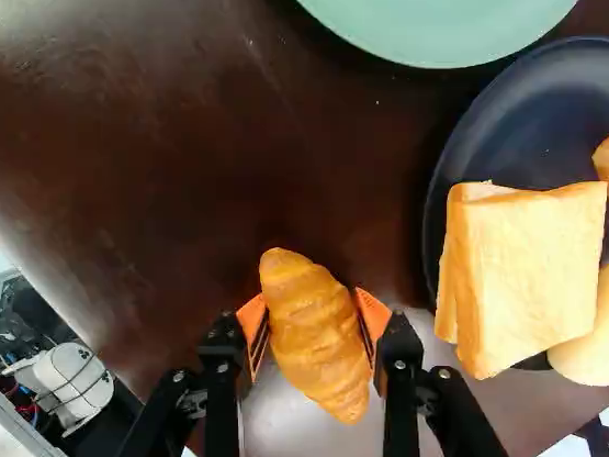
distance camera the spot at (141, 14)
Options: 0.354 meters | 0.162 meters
0.162 meters
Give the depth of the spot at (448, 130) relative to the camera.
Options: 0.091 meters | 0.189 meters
0.189 meters
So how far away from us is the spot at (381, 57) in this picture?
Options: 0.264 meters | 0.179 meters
0.179 meters
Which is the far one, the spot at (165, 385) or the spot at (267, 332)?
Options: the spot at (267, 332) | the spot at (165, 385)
the spot at (267, 332)
